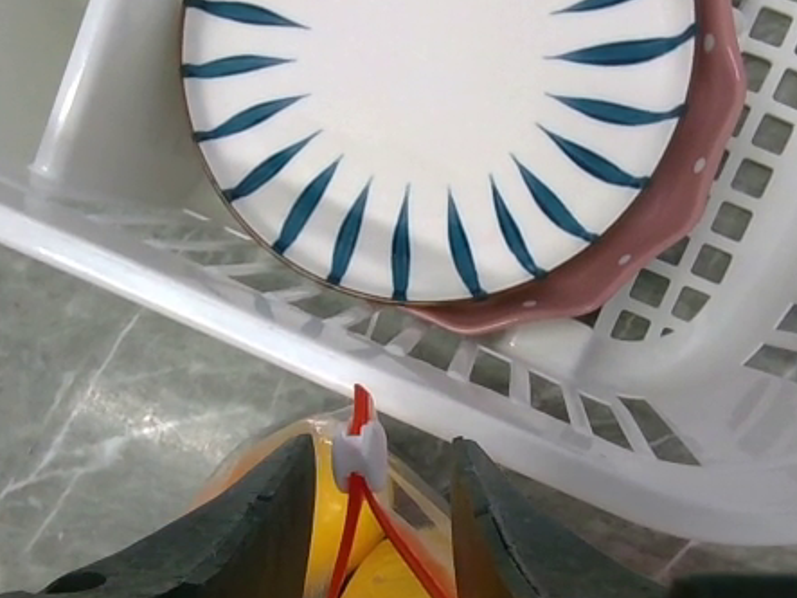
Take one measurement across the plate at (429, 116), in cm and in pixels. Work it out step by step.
Actual size ~ 19.1 cm
Opposite edges: (191, 119), (677, 119)
Size in pixels = 677 - 191 = 486 px
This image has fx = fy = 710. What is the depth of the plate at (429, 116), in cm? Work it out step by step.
Depth = focal length * actual size / size in pixels = 710 * 19.1 / 486 = 27.9 cm
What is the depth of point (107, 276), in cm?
20.6
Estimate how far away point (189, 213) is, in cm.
33.4
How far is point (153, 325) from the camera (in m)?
0.375
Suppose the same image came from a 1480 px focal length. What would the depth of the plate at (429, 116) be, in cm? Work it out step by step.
Depth = focal length * actual size / size in pixels = 1480 * 19.1 / 486 = 58.2 cm
